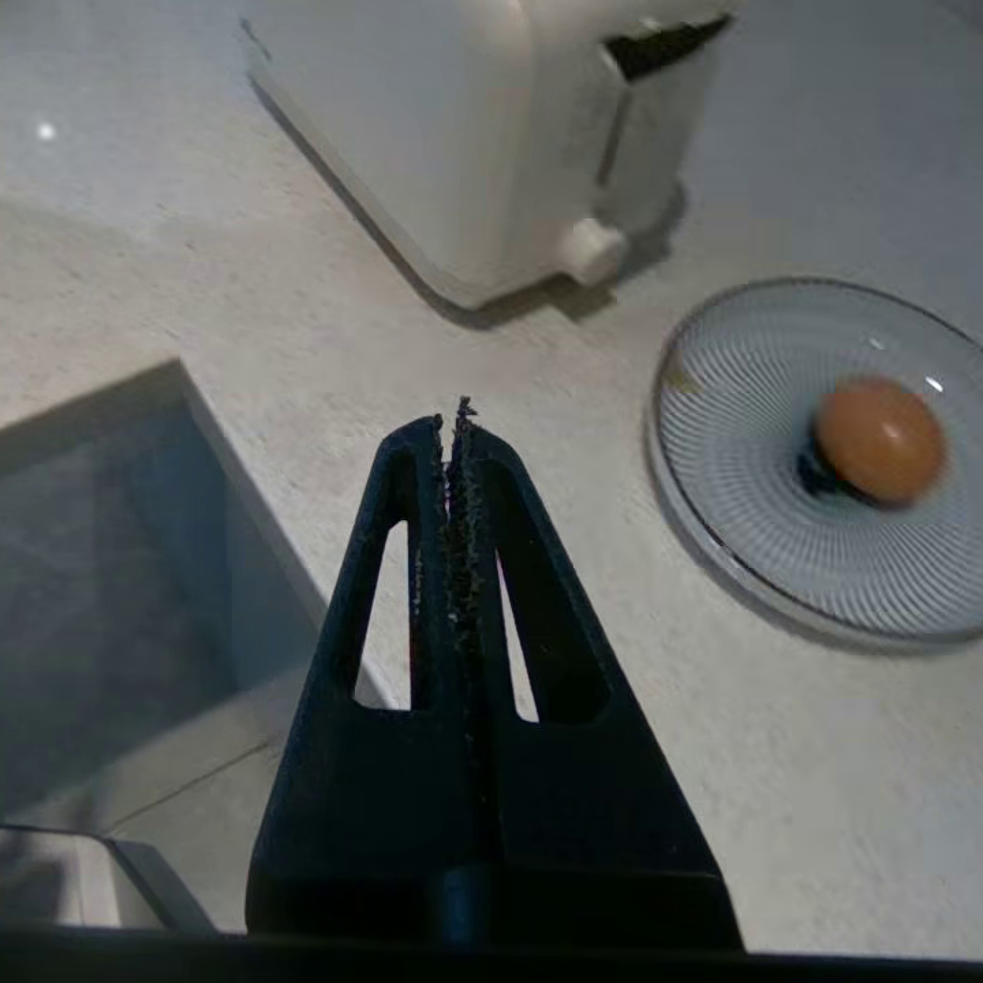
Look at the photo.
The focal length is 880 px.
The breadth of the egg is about 2.2 inches.
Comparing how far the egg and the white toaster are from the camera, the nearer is the white toaster.
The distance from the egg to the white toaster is 8.1 inches.
